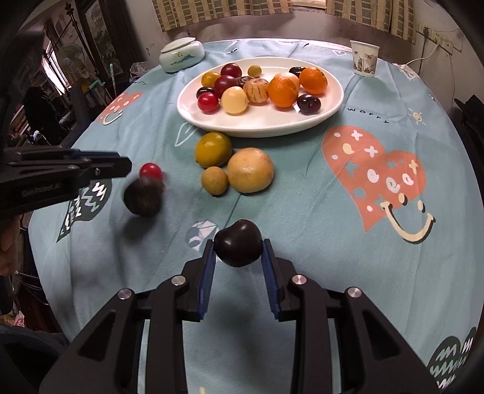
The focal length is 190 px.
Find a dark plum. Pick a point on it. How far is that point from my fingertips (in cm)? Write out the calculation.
Where the fingertips would meet: pixel (241, 249), depth ≈ 12.9 cm
Dark plum: pixel (238, 247), depth ≈ 10.8 cm
Ahead = object depth − fingertip depth = 10.8 − 12.9 = -2.1 cm
Right of the fingertips ≈ -0.2 cm
Down from the fingertips ≈ -0.7 cm
Total distance = √(ahead² + right² + down²) = √((-2.1)² + (-0.2)² + (-0.7)²) = 2.2 cm
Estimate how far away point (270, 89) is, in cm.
21.6
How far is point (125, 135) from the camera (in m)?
0.290
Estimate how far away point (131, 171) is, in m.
0.234
